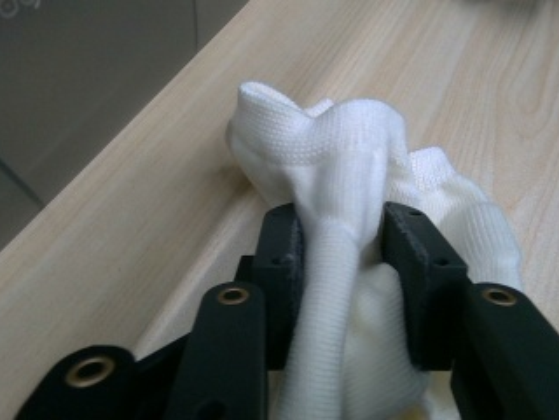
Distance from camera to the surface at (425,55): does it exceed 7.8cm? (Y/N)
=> Y
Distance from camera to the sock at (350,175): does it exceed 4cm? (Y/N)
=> Y
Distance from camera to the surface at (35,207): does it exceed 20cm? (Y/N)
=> N
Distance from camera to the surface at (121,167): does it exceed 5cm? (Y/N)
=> Y
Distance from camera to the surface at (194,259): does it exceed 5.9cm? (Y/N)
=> Y
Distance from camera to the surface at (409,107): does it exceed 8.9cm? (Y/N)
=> Y
